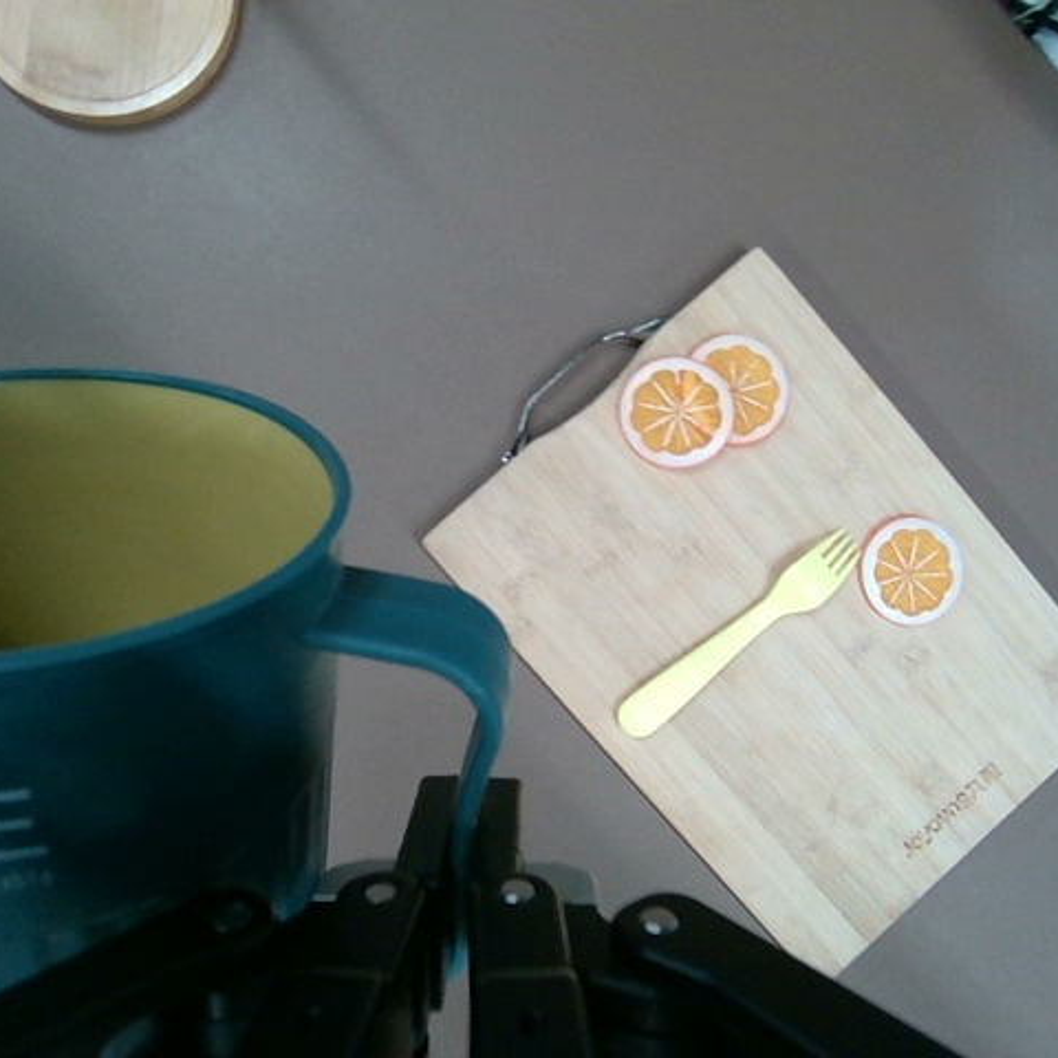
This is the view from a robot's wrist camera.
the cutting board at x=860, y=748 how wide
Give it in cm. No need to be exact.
32 cm
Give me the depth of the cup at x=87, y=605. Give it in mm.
157 mm
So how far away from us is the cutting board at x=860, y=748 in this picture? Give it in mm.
463 mm
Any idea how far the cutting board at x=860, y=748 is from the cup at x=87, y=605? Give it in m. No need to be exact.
0.42 m
